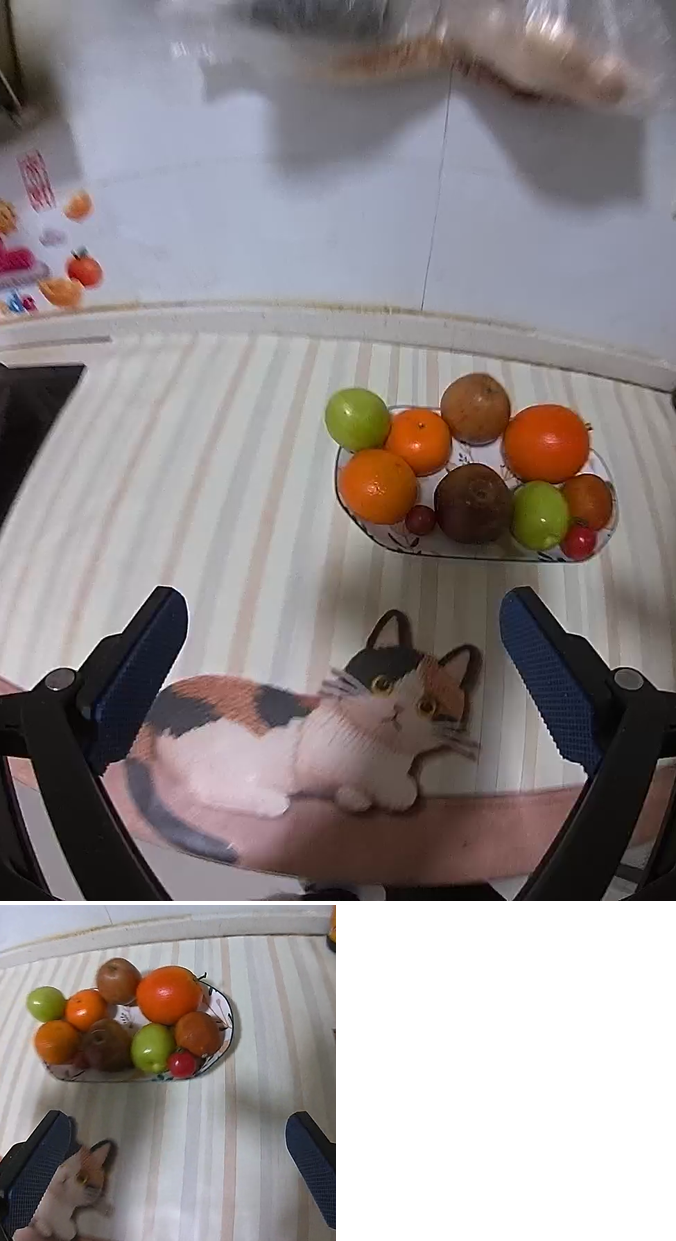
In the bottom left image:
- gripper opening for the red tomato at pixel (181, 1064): 3.2 cm.
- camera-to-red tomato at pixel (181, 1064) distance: 30.6 cm.
